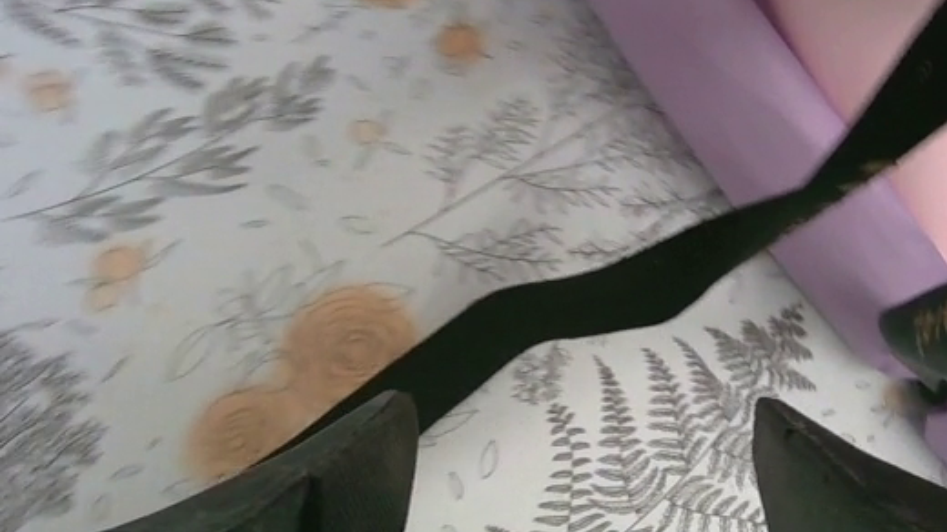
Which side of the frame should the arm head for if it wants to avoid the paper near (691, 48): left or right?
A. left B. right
A. left
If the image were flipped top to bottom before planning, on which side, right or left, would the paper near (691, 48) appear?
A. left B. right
B. right
